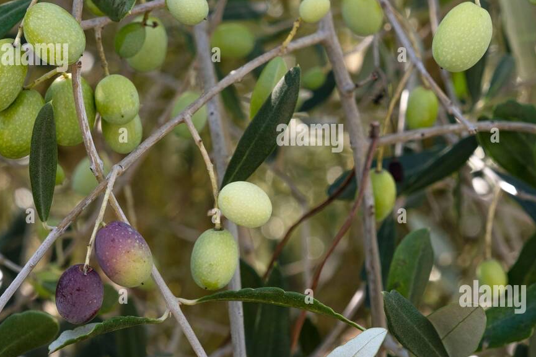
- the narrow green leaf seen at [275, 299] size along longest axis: 54 mm.
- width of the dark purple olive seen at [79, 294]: 17 mm.
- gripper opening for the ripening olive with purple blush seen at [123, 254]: 20 mm.
